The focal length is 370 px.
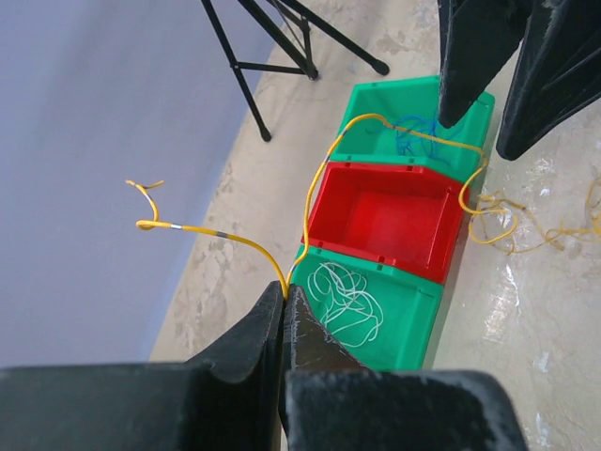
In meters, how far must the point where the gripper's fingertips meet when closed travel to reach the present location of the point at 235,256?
0.545

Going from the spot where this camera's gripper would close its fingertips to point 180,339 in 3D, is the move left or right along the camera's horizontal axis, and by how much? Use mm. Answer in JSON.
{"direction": "left", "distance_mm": 232}

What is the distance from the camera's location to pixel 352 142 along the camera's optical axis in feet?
1.709

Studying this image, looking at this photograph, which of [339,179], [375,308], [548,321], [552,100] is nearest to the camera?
[552,100]

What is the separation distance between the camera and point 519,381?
1.202ft

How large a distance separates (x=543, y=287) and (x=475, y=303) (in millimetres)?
70

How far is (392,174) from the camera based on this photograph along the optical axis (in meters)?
0.450

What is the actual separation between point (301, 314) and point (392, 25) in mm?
654

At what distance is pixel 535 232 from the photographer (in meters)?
0.399

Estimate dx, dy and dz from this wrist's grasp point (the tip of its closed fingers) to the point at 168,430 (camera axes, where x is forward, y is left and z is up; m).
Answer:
(-0.116, 0.004, 0.007)

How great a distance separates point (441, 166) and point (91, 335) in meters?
0.681

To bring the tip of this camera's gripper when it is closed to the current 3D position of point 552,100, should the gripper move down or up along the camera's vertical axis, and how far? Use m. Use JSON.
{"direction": "up", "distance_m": 0.089}

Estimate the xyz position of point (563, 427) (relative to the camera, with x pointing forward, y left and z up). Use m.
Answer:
(0.336, -0.239, -0.185)

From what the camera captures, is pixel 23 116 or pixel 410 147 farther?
pixel 23 116

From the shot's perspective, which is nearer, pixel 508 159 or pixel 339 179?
pixel 508 159

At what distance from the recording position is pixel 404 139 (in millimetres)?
533

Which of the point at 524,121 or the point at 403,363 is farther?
the point at 403,363

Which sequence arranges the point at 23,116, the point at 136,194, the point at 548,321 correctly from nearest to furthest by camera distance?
the point at 548,321
the point at 23,116
the point at 136,194

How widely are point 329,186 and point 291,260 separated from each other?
15.4cm

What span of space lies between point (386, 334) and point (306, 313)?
1.254 ft

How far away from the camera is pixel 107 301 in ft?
2.287

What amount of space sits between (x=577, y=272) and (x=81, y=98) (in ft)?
2.455

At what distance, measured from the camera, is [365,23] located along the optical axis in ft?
2.181

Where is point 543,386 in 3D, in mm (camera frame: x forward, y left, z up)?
(354, -232, -155)

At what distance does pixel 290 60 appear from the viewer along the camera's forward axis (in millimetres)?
770

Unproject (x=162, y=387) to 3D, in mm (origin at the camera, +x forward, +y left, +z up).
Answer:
(33, 13, -14)

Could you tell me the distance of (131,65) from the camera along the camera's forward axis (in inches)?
25.95
